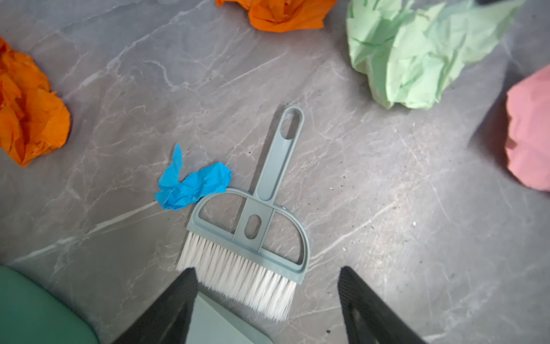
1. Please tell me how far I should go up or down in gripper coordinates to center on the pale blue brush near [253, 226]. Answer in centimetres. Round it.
down: 3
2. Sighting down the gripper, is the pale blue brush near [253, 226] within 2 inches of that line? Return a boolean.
True
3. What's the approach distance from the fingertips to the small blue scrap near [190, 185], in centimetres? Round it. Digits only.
9
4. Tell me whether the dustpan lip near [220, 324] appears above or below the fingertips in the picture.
Below
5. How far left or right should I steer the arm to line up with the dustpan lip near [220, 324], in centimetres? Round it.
left: 4
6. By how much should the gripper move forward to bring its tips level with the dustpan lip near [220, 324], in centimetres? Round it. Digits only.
3
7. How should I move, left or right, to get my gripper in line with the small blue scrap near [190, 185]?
left
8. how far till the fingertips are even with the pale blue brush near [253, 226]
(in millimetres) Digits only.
70
